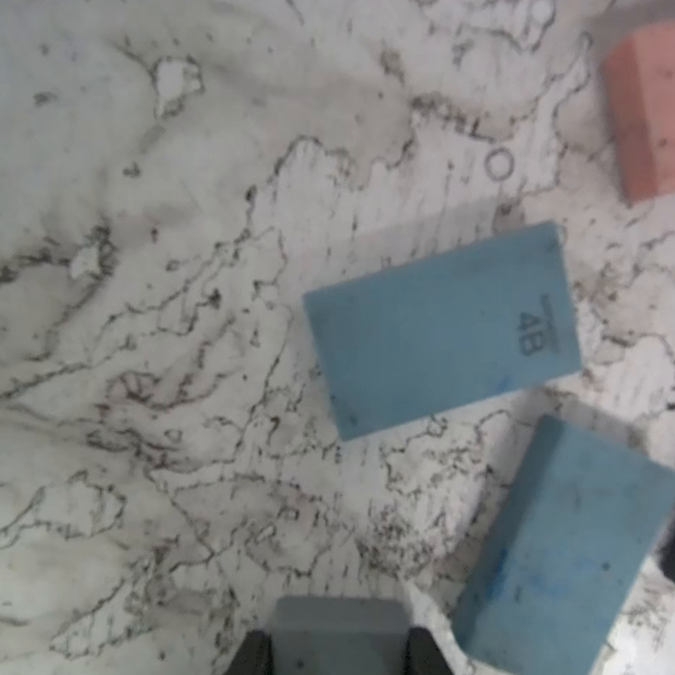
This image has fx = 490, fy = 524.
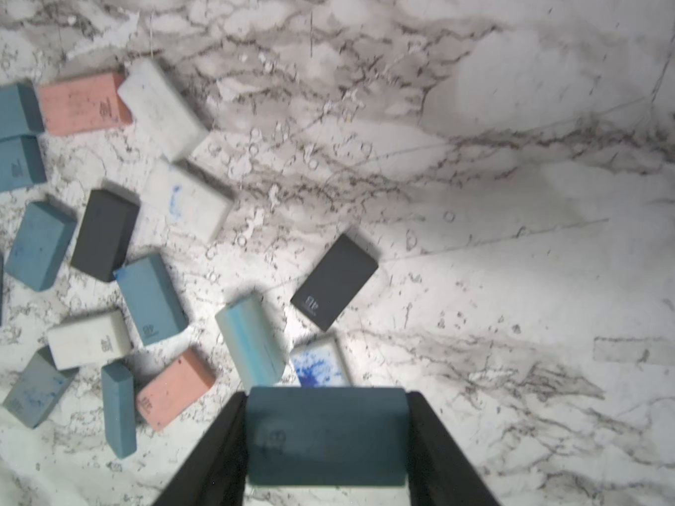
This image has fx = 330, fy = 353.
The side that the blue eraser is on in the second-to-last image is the right.
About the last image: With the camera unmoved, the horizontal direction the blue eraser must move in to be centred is right.
